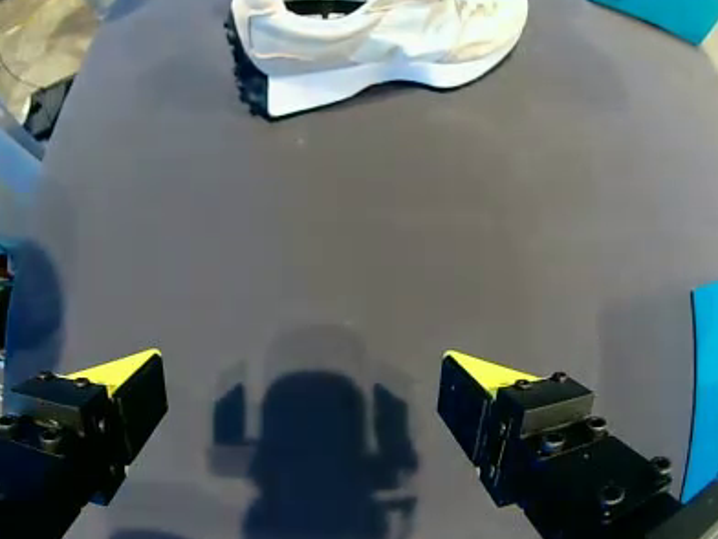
Query: Which has the lower depth value, the surface at x=458, y=43 or the shoe at pixel x=380, y=15?
Options: the surface at x=458, y=43 | the shoe at pixel x=380, y=15
Result: the shoe at pixel x=380, y=15
Query: Which has the lower depth value, the surface at x=411, y=303 or the surface at x=510, y=85?
Options: the surface at x=411, y=303 | the surface at x=510, y=85
Result: the surface at x=411, y=303
Query: What's the range from the camera to the surface at x=524, y=259?
Options: 19 cm | 28 cm
Result: 28 cm
Query: How far is the surface at x=189, y=156 from where the picture was taken?
Options: 9 cm | 5 cm | 28 cm | 16 cm
Result: 28 cm
